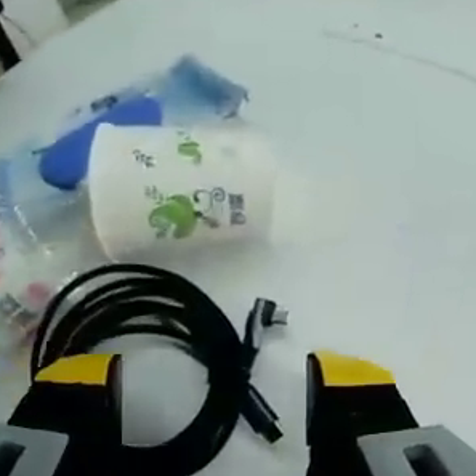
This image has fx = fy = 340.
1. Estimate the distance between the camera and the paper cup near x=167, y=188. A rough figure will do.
0.15 metres
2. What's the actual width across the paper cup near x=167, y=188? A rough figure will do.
0.06 metres
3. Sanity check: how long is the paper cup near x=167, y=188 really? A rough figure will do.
0.08 metres
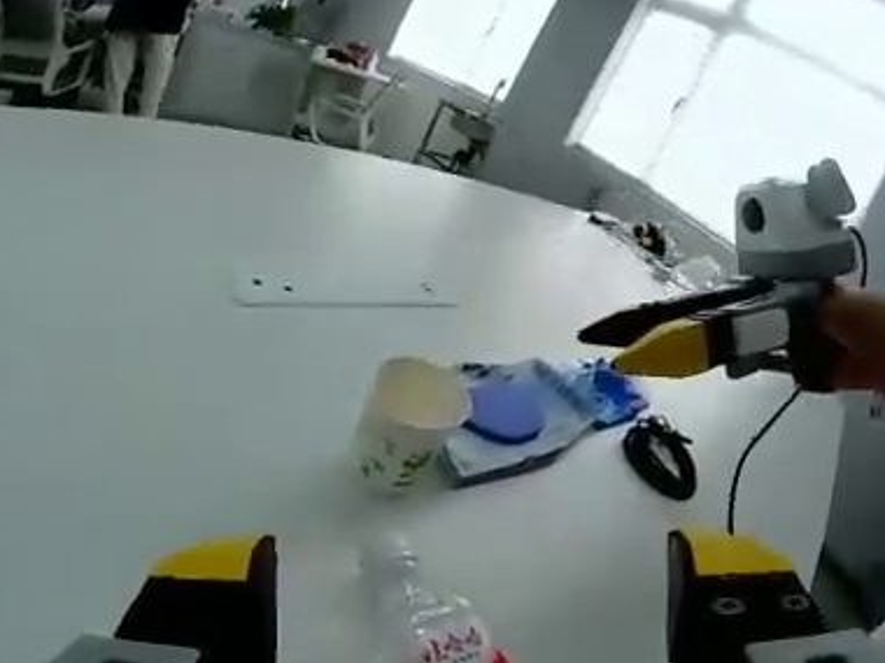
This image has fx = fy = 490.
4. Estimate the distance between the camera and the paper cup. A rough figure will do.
0.32 metres
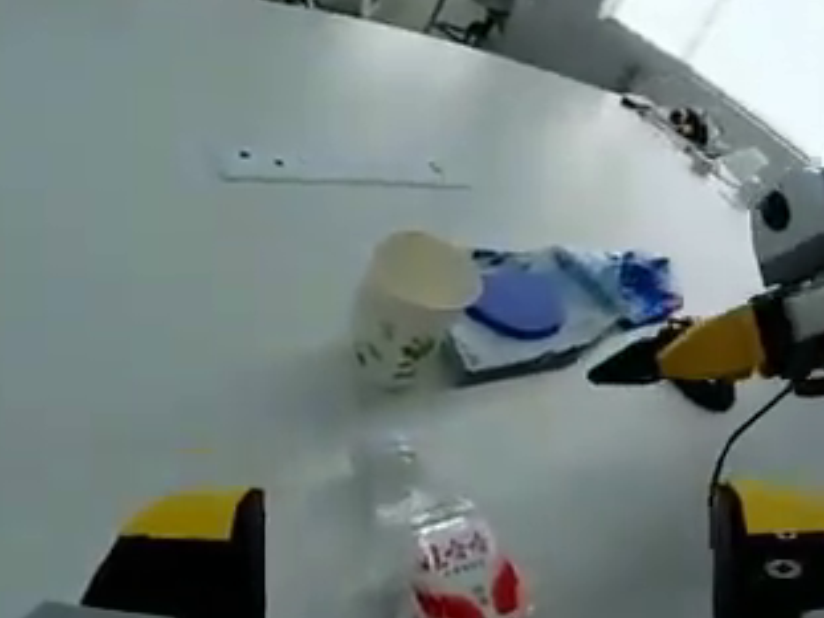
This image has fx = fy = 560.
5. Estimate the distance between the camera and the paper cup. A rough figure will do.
0.33 metres
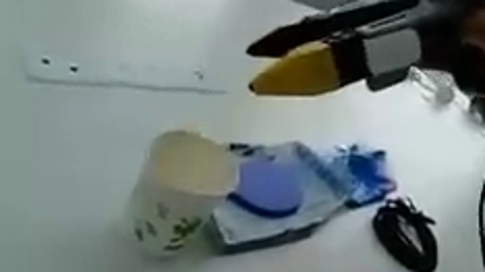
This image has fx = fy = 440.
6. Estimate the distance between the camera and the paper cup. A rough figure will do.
0.31 metres
